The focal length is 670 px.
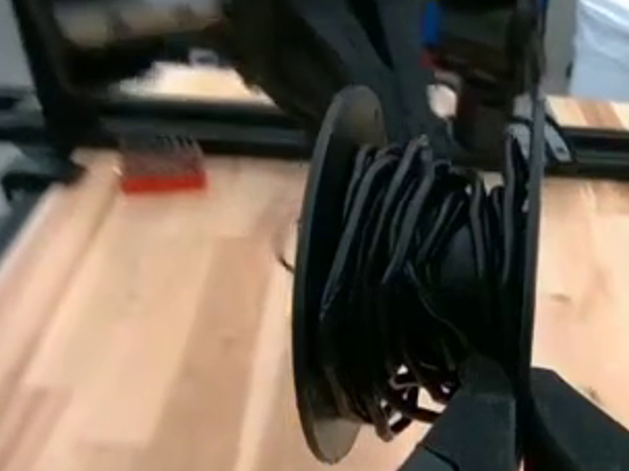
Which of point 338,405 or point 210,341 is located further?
point 210,341

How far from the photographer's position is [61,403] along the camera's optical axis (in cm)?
41.2

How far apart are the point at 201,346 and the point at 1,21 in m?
2.70

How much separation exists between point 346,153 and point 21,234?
0.46m

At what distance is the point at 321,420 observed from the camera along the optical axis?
12.6cm

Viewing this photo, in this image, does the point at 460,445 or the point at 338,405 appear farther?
the point at 338,405

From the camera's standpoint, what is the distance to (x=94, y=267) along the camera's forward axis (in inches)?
20.08

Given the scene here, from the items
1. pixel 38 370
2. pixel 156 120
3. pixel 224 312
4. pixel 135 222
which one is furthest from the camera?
pixel 156 120

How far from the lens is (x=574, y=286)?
488 mm

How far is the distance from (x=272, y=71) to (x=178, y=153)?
38.0 cm

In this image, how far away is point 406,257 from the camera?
12.2 centimetres

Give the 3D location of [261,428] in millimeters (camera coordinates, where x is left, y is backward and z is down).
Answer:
(29, -392, 112)

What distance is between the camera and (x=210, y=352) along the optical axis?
1.448 ft

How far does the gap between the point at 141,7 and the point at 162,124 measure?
44.1 centimetres

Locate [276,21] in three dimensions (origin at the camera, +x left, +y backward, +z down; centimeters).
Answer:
(1.1, -22.2, -6.7)

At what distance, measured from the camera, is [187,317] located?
0.47m

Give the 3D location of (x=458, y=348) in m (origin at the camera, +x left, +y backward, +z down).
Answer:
(-0.026, -0.119, 0.021)

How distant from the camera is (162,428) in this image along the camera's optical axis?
39.5cm

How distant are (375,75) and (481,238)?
10.8cm

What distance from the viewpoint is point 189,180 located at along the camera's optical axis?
590mm

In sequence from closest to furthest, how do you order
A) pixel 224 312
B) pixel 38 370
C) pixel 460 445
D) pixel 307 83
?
pixel 460 445 → pixel 307 83 → pixel 38 370 → pixel 224 312

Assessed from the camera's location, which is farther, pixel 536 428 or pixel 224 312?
pixel 224 312

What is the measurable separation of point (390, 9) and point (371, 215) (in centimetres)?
11.7
